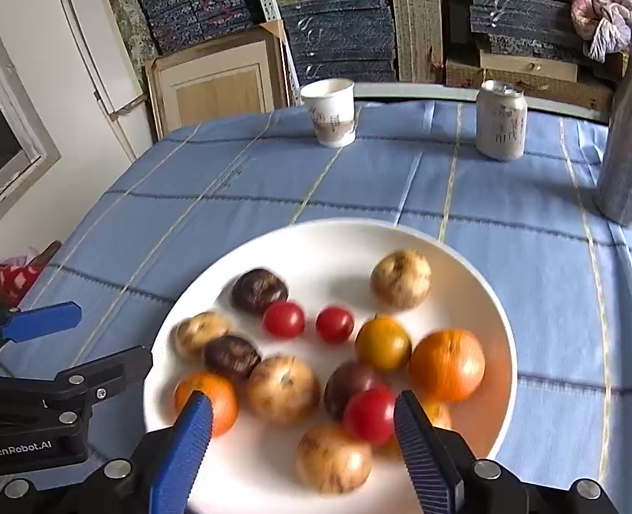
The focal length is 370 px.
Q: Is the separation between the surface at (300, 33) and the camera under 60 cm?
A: No.
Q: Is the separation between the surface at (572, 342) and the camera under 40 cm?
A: Yes.
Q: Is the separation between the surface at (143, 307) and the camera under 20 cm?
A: No.
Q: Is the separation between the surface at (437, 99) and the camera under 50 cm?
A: No.
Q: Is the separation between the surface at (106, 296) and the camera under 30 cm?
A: No.
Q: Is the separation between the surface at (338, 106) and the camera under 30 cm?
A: No.
